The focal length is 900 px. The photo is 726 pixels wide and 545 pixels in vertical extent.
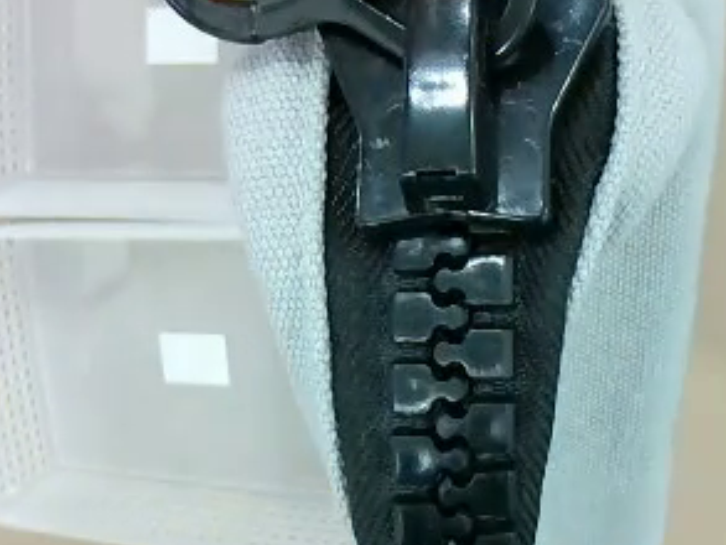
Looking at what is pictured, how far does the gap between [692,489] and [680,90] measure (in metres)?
0.47

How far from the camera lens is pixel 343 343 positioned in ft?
0.33

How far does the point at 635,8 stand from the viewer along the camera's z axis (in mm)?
98

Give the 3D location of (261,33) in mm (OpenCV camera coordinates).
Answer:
(-12, -28, 104)

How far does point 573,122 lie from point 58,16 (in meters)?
0.55

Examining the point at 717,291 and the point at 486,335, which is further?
the point at 717,291

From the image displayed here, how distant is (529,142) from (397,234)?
0.02 metres

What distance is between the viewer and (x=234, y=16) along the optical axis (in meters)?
0.10

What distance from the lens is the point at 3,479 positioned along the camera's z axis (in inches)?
23.78

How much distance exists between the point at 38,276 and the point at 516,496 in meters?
0.58

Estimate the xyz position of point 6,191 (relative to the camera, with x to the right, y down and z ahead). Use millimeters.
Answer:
(-237, -56, 565)

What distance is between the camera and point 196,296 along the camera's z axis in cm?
58.5

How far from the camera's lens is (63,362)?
2.071ft

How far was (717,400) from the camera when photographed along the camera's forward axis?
1.638 feet

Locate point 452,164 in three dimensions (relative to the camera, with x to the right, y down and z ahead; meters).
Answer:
(0.009, -0.011, 0.091)

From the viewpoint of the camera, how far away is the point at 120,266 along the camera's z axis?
1.961 ft

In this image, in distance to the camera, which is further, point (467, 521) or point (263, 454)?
point (263, 454)

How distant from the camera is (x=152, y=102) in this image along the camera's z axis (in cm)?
56.1

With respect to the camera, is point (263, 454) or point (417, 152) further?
point (263, 454)

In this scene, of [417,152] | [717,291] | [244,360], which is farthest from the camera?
[244,360]

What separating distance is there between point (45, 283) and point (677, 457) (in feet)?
1.46

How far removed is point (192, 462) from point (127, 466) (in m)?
0.06

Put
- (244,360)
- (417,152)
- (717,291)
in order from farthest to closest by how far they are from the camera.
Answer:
(244,360) → (717,291) → (417,152)
